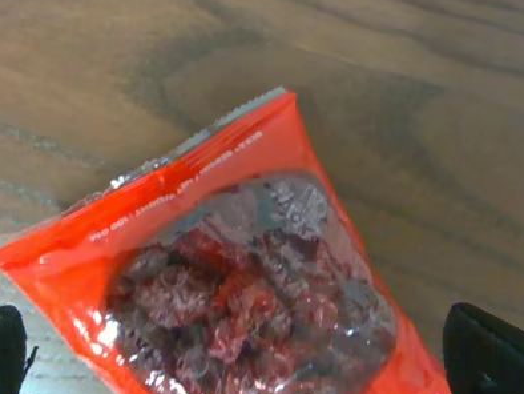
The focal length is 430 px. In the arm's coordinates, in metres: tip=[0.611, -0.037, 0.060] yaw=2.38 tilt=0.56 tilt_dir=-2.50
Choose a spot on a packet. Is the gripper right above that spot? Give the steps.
Packet: pixel (197, 277)
Spot straight below the gripper: (215, 313)
Offset right in the picture: about -0.005 m
Offset up in the picture: about 0.010 m
Picture right, in the arm's axes = (cos(yaw), sin(yaw)) = (cos(2.38), sin(2.38)) = (-0.724, 0.690)
Picture up, in the arm's axes = (-sin(yaw), cos(yaw)) = (-0.690, -0.724)
Move = offset right * picture right + offset up * picture up = -0.005 * (-0.724, 0.690) + 0.010 * (-0.690, -0.724) = (-0.003, -0.011) m
Goal = tip + move = (0.611, -0.037) + (-0.003, -0.011) = (0.608, -0.048) m
Distance to move = sqrt((-0.003)^2 + (-0.011)^2) = 0.011 m
Lined up (within 0.02 m)? 0.011 < 0.02, so yes
